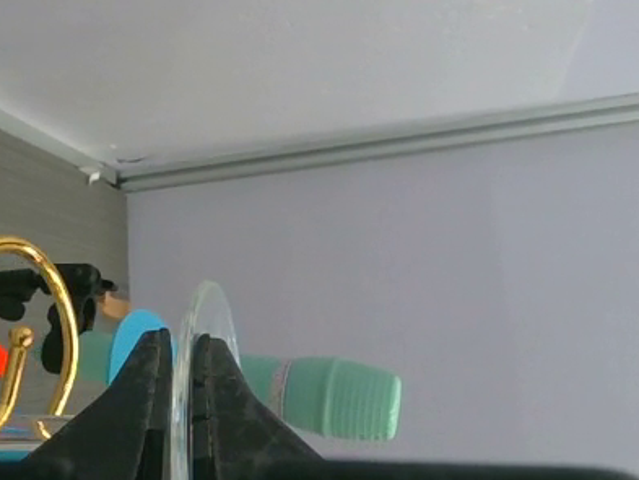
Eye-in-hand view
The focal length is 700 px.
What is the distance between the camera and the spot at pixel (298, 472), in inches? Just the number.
1.4
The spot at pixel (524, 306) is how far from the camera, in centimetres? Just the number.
92.6
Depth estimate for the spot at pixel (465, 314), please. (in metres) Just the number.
0.934
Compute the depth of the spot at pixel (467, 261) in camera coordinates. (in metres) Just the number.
0.945
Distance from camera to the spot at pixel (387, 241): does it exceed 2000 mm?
no
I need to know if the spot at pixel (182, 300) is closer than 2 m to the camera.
yes
